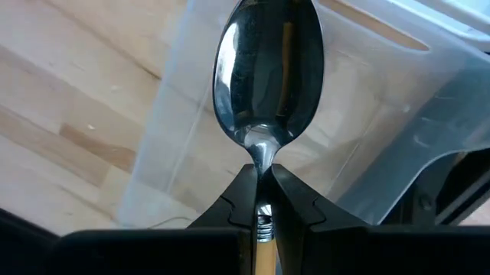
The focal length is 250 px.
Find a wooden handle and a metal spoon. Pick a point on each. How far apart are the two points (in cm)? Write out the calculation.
Wooden handle: pixel (266, 247), depth ~ 10.2 cm
Metal spoon: pixel (268, 76), depth ~ 9.6 cm
Difference across the image ~ 6.9 cm
Depth difference = 10.2 - 9.6 = 0.6 cm
Straight-line distance = sqrt(difference across the image**2 + depth difference**2) = sqrt(6.9**2 + 0.6**2) = 6.9 cm
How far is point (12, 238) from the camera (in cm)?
22.8
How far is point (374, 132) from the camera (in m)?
0.18
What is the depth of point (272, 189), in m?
0.10
